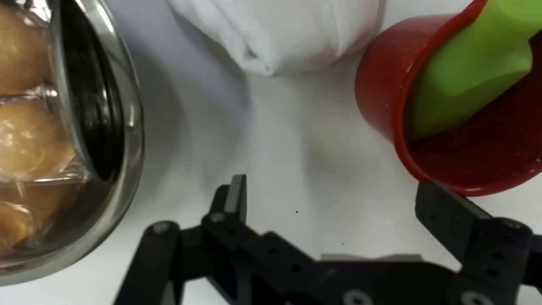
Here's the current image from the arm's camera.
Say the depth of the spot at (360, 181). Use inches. It's 9.6 in away.
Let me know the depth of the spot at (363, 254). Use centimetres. 26.9 cm or so.
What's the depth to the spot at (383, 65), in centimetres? It's roughly 16.0 cm from the lens.
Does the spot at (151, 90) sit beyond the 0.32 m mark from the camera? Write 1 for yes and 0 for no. 0
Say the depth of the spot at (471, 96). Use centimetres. About 13.9 cm from the camera.
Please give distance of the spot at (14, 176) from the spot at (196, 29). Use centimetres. About 13.0 cm, straight-line.
